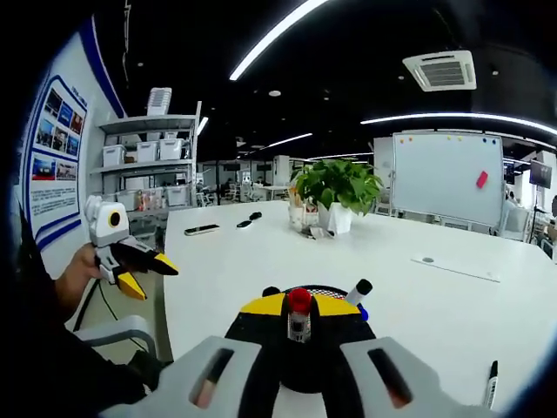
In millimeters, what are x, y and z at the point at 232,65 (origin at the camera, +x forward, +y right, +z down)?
(2011, -898, -2233)

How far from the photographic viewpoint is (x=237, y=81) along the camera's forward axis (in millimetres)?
2448

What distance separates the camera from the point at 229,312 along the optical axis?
10.36 inches

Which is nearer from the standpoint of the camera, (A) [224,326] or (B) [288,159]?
(A) [224,326]

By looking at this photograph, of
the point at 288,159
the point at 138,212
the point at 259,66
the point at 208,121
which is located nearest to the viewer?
the point at 138,212

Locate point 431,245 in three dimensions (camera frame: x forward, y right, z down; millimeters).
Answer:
(525, 512, 119)

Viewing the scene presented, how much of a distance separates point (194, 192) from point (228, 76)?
1.945 meters

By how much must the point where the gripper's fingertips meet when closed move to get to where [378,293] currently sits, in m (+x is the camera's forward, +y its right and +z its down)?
(0.179, 0.158, 0.104)

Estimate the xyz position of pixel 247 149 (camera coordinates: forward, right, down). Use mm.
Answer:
(5517, -1418, -2030)

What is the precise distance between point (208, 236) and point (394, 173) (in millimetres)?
1308

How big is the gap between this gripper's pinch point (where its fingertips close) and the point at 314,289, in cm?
6.3

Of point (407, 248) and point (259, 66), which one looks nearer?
point (407, 248)

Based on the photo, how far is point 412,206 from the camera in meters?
1.146

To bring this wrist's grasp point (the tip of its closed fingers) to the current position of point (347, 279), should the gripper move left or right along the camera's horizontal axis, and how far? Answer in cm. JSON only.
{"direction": "right", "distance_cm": 11.3}

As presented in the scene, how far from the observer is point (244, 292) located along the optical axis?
0.329 metres

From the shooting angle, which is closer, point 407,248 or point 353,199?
point 407,248

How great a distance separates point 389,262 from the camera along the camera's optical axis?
440mm

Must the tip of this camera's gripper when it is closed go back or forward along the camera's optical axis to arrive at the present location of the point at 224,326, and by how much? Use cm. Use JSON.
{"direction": "forward", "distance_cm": 10.0}

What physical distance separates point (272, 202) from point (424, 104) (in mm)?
3419

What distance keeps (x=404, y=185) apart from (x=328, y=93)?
8.738 feet

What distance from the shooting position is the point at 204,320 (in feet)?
0.767

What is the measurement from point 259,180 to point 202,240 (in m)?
5.460

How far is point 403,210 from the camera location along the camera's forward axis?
47.47 inches

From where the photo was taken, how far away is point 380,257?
478 mm

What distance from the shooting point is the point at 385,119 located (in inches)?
137.18

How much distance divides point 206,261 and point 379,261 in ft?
1.558

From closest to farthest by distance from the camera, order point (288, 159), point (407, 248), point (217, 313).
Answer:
point (217, 313) → point (407, 248) → point (288, 159)
